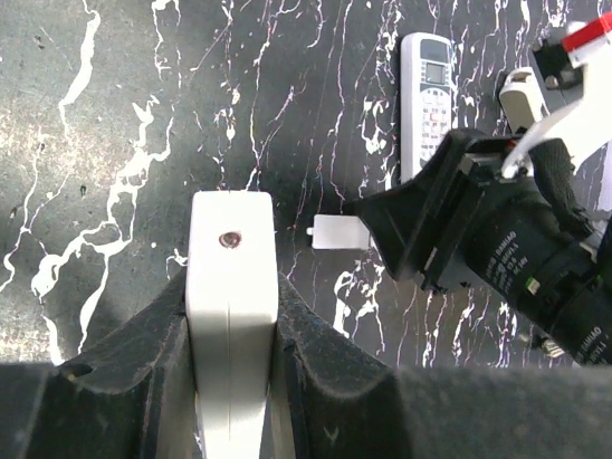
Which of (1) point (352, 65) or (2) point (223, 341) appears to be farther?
(1) point (352, 65)

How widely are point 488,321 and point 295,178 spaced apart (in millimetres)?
327

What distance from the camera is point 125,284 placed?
24.7 cm

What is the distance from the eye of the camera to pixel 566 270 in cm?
24.3

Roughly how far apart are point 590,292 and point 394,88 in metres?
0.221

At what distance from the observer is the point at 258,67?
0.972ft

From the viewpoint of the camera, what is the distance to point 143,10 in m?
0.239

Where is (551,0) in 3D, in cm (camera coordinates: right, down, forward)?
(27.8, -26.3, 58.7)

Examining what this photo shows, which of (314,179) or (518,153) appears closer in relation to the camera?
(518,153)

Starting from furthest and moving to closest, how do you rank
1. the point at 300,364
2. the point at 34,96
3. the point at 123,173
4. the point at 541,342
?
the point at 541,342 → the point at 123,173 → the point at 34,96 → the point at 300,364

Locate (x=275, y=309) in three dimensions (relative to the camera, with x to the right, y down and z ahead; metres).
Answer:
(-0.007, 0.018, 0.111)

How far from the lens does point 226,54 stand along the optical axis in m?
0.278

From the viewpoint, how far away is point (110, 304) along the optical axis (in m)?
0.241

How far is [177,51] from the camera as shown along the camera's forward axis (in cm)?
25.5

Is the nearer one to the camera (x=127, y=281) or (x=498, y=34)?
(x=127, y=281)

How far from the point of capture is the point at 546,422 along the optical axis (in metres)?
0.035

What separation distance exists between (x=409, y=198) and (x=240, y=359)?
213 mm

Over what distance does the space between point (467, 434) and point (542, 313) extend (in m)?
0.242

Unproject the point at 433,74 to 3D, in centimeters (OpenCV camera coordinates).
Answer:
(10.1, -12.5, 40.2)

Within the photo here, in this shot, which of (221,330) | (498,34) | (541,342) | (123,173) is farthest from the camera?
(541,342)

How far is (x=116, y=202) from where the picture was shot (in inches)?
9.41

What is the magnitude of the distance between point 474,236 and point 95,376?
24.1 cm

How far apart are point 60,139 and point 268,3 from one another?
15.8cm
